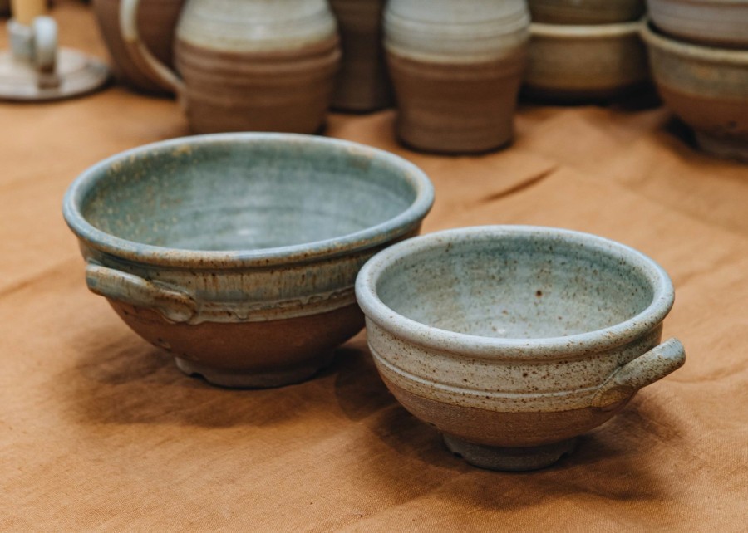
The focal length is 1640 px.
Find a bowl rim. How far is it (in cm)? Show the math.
Position in the image: (247, 254)
Endpoints: (65, 214), (431, 202)
Size in pixels = √((431 − 65)² + (214 − 202)²) = 366 px
Physical size ≈ 19.3 cm
Distance = focal length × physical size / size in pixels = 1640 × 19.3 / 366 = 86.5 cm
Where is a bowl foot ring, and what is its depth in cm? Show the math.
Position in the image: (509, 454)
Endpoints: (447, 447), (570, 452)
Size in pixels = √((570 − 447)² + (452 − 447)²) = 123 px
Physical size ≈ 6.2 cm
Distance = focal length × physical size / size in pixels = 1640 × 6.2 / 123 = 82.7 cm
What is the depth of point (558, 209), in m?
1.178
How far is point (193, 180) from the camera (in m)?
0.995
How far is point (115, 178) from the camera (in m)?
0.952
